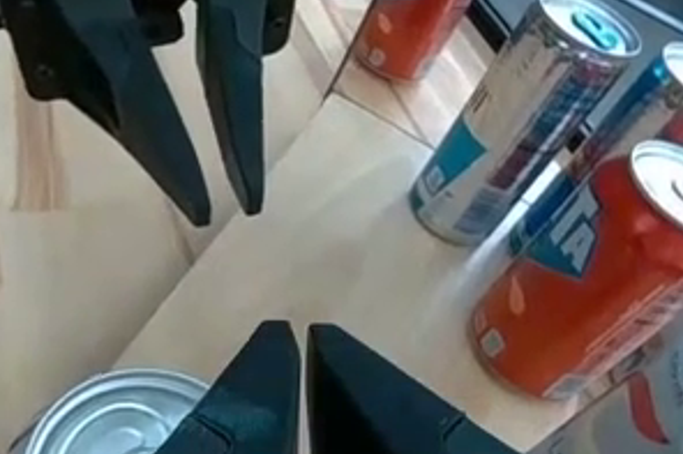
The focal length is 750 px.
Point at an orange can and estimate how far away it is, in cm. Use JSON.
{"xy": [635, 247], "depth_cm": 29.1}
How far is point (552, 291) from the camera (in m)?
0.324
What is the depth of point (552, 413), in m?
0.362
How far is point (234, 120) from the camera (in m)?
0.183
